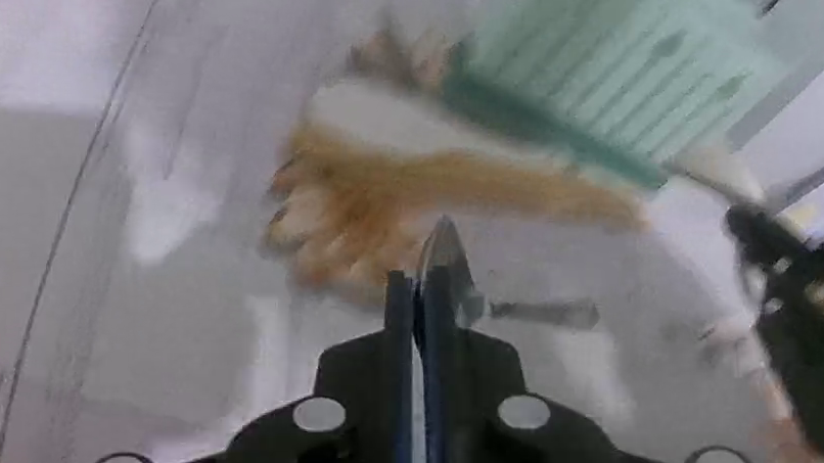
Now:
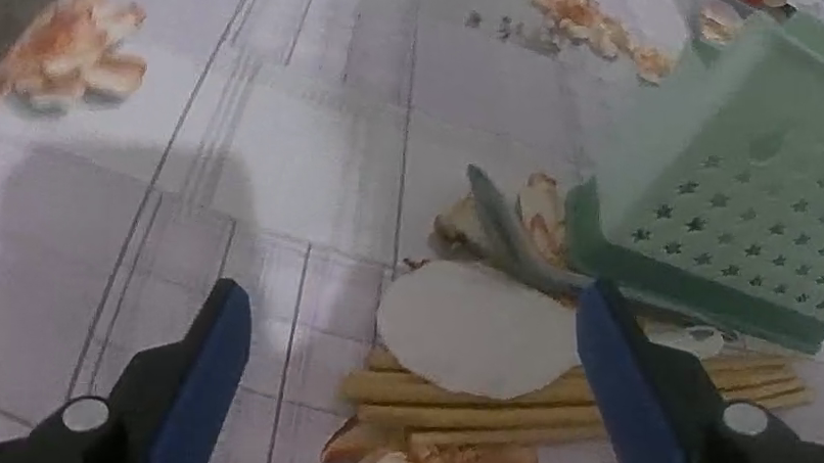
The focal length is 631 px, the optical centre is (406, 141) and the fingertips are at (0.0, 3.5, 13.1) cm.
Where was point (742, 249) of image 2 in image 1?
[581, 88]
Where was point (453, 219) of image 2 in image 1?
[365, 50]
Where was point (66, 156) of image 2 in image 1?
out of view
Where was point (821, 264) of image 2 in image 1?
[649, 108]
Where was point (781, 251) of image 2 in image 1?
[613, 92]
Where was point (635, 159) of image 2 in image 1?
[496, 18]
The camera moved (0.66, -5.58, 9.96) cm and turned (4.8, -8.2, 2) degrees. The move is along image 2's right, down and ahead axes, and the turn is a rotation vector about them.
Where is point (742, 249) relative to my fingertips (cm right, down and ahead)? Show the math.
Match in image 1: (581, 88)
Lens distortion: too large to triangulate
Depth by eye ~ 25.7 cm
Right of the camera ~ 15.4 cm
Down from the camera ~ 5.0 cm
Offset = (right, down, depth) - fingertips = (15.4, 5.0, 25.7) - (0.0, 3.5, 13.1) = (15.4, 1.5, 12.6) cm
Is that point where the fingertips would close? no
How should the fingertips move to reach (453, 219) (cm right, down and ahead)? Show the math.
Match in image 1: (365, 50)
Lens distortion: small
Corrected for the turn = (365, 50) rotated by (-4.8, 8.2, -2) degrees = (453, 103)
Parallax in y = 103 - 219 = -116 px
Pixels from centre = 103 - 141 = -38 px
Depth = (focal length * move down - pixels from centre * move ahead) / parallax = (631 * (-5.58) - (-38) * 9.96) / (-116) = (-3520.98 - (-378.48)) / (-116) = -3142.5 / (-116) = 27.1 cm
Right of the camera = (x - centre x) * depth / focal length = (453 - 406) * 27.1 / 631 = 2.0 cm
Down from the camera = (y - centre y) * depth / focal length = (219 - 141) * 27.1 / 631 = 3.3 cm
Offset = (right, down, depth) - fingertips = (2.0, 3.3, 27.1) - (0.0, 3.5, 13.1) = (2.0, -0.2, 14.0) cm
Is that point where the fingertips would close? no
